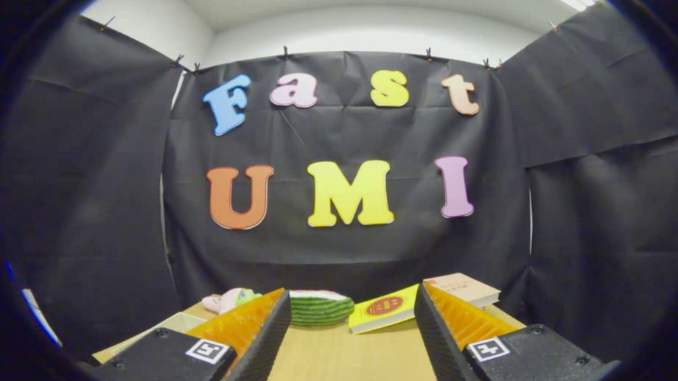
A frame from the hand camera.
Prompt: What's the depth to the spot at pixel (x=417, y=79)?
Response: Around 101 cm

Prompt: Could you tell me how far apart the spot at pixel (x=303, y=41) and the spot at pixel (x=455, y=68) really are?
Response: Around 85 cm

Prompt: How far into the scene is the spot at pixel (x=253, y=283), counting from the camera?
Response: Around 92 cm

Prompt: Where along the depth axis is the spot at pixel (x=399, y=167), counting from the camera?
Response: Around 99 cm

Prompt: Could you estimate how far the spot at pixel (x=492, y=135) is from the camera?
Response: Around 94 cm

Prompt: The spot at pixel (x=455, y=68) is less than 200 cm from camera, true?
Response: Yes

